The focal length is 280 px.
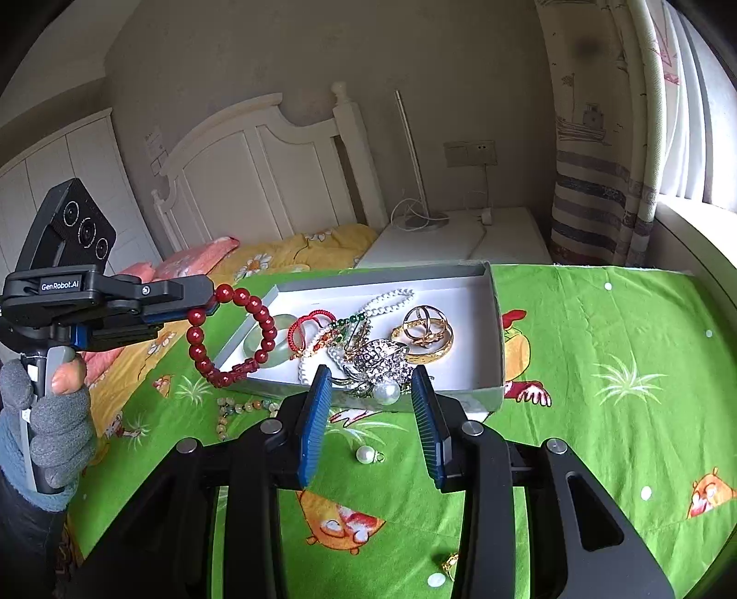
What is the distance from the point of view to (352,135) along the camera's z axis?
2.817ft

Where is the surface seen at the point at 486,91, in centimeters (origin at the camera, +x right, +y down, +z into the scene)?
(36.3, -67.4, 65.5)

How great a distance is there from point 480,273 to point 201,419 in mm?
351

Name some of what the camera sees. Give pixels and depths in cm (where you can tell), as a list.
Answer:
- gold ring [449,563]
- loose pearl pendant [366,455]: 18.0 cm
- box [498,341]
- white nightstand [461,240]: 74.5 cm

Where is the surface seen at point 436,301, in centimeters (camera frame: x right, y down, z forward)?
(7.3, -0.4, 30.9)

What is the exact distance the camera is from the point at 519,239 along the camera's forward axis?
672mm

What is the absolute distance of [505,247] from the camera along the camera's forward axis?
657mm

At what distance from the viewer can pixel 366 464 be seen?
18.2 centimetres

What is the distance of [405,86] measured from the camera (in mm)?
729

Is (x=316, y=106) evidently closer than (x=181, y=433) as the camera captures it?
No

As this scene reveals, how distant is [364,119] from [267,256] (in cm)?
64.7

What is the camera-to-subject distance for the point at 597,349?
193 millimetres

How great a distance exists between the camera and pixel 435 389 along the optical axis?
8.65 inches

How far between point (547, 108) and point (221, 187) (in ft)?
4.700

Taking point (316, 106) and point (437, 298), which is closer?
point (437, 298)

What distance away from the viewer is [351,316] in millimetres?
308

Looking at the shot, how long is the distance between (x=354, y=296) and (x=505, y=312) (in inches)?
7.18
